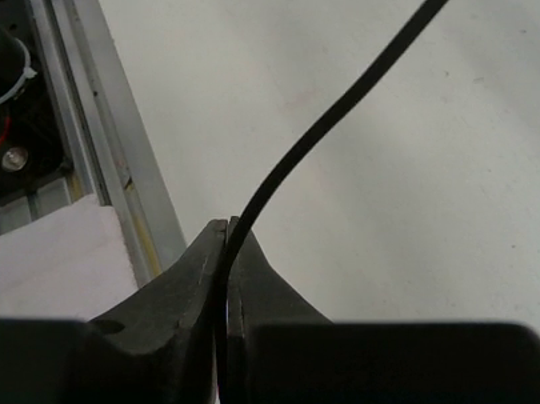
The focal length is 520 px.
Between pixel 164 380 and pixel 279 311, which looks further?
pixel 279 311

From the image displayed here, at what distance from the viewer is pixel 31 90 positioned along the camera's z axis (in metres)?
0.378

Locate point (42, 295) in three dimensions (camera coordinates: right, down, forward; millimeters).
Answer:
(-142, 58, 321)

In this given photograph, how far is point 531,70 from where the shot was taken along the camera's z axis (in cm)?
31.3

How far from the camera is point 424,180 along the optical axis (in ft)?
0.988

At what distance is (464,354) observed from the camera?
35mm

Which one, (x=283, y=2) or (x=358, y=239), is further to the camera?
(x=283, y=2)

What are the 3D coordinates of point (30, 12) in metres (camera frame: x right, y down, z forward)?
(-0.199, -0.157, 0.416)

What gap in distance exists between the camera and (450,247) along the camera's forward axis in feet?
0.933

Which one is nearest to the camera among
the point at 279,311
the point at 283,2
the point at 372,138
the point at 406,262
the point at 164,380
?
the point at 164,380

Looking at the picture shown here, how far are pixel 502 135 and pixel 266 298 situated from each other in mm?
255

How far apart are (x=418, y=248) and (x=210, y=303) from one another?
0.715ft

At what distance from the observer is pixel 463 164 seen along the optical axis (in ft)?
0.984

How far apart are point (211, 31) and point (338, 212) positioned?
169mm

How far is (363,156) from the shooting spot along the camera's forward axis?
0.314m

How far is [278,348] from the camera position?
0.034 meters

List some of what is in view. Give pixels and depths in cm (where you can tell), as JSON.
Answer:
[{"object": "cord", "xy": [388, 60]}, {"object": "metal rail", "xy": [96, 115], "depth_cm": 37.8}]

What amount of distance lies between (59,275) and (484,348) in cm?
32.6
